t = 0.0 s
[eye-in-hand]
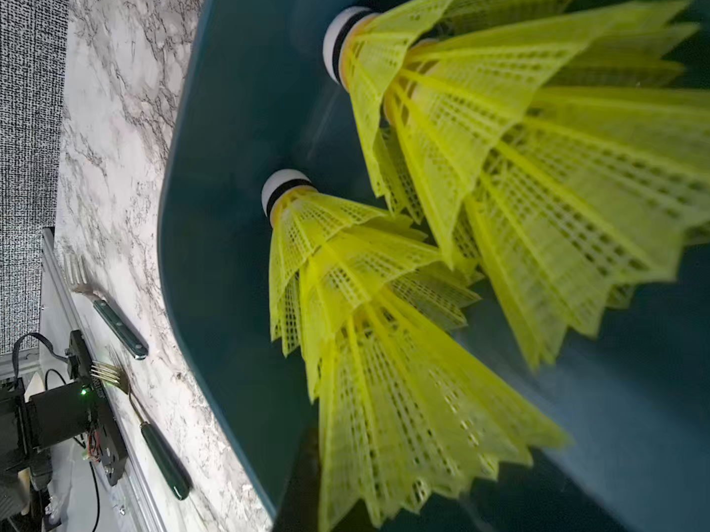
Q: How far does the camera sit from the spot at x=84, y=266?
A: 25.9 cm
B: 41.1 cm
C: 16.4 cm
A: B: 41.1 cm
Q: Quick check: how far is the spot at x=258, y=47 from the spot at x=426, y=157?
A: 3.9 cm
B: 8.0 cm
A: B: 8.0 cm
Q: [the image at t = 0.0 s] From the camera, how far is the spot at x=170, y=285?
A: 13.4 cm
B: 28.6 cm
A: A: 13.4 cm
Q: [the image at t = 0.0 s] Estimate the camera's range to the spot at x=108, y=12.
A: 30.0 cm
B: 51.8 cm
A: A: 30.0 cm
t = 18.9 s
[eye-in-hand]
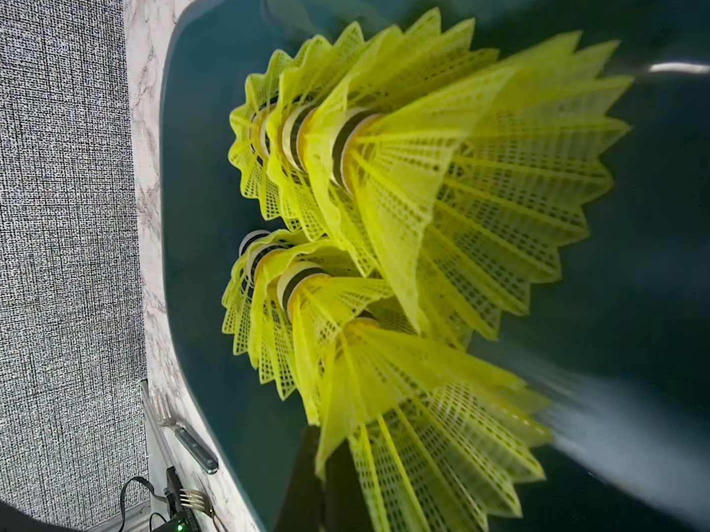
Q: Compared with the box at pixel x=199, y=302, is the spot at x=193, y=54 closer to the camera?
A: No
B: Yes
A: B: Yes
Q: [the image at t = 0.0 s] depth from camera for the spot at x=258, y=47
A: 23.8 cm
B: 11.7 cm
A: B: 11.7 cm
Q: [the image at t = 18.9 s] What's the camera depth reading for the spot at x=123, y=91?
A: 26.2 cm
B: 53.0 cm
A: B: 53.0 cm
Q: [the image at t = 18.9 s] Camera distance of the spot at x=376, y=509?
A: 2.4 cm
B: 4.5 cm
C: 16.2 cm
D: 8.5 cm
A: D: 8.5 cm
